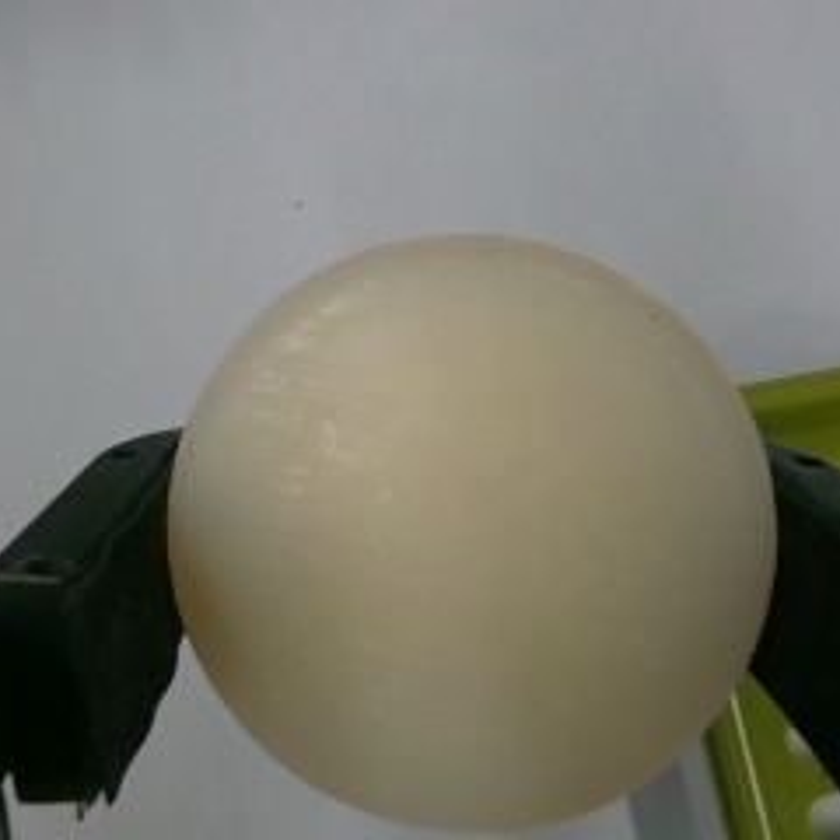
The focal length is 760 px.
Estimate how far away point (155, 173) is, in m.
0.220
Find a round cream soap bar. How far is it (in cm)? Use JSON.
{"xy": [474, 516], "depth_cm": 7.0}
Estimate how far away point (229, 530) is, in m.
0.076
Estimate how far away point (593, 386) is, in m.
0.071
